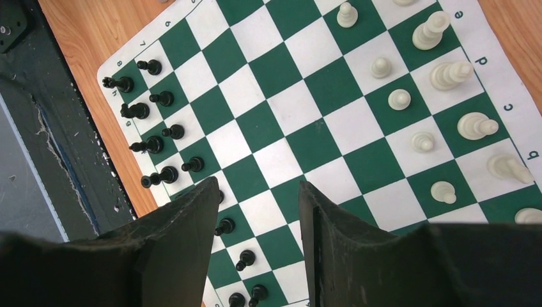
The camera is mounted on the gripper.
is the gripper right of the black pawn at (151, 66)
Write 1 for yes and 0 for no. 1
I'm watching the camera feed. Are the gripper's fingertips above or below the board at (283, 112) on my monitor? The gripper's fingertips appear below the board at (283, 112) in the image.
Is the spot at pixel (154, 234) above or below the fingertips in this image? The spot at pixel (154, 234) appears below the fingertips in the image.
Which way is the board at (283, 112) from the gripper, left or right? Confirmed: right.
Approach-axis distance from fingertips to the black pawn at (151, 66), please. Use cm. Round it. Estimated 16 centimetres.
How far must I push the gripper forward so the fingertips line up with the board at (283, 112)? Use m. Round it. 0.10 metres along the approach axis.
